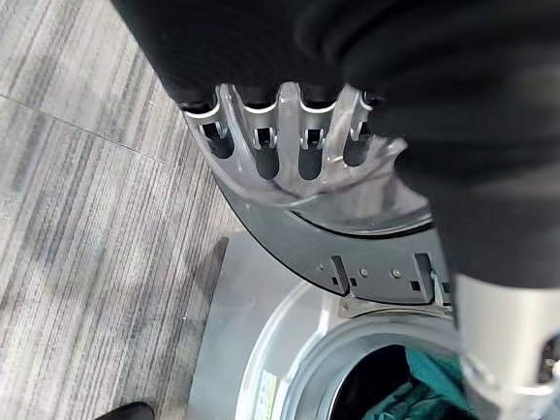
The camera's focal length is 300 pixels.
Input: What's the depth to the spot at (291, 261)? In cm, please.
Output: 38.1
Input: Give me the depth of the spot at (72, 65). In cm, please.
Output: 49.1
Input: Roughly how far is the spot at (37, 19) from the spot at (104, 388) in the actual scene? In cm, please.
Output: 57.0
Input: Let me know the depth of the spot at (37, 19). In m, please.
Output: 0.467
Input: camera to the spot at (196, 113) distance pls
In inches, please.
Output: 4.2
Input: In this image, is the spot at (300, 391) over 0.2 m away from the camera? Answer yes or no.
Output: Yes.
